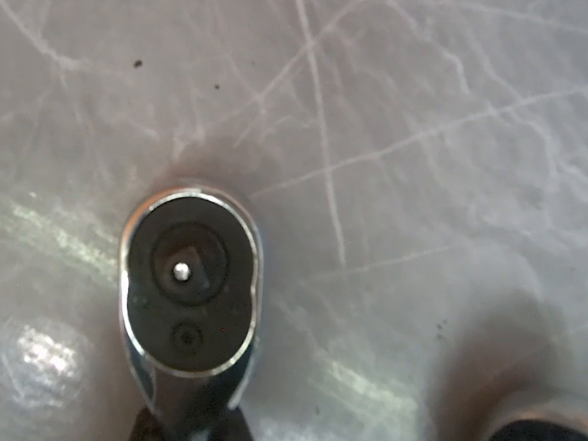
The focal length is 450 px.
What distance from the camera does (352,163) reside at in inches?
3.84

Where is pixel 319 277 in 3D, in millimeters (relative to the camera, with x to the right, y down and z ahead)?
(4, 11, 100)

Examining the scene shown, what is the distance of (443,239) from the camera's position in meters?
0.104

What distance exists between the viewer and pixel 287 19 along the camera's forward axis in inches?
3.54

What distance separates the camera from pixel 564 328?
113mm

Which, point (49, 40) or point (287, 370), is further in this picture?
point (287, 370)

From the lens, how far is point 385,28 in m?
0.094

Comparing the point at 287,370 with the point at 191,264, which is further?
the point at 287,370

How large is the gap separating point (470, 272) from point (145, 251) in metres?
0.068

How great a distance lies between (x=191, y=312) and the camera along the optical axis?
3.15 inches

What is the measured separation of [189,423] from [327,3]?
7.9cm

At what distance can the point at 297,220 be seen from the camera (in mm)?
97

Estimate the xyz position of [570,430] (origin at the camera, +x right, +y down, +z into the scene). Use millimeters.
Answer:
(46, 34, 97)

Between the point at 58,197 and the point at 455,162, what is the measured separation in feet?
0.268

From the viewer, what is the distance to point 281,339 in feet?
0.330

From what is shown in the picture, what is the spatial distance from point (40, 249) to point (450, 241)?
85 mm

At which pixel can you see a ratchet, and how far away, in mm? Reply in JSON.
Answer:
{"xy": [191, 280], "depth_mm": 80}
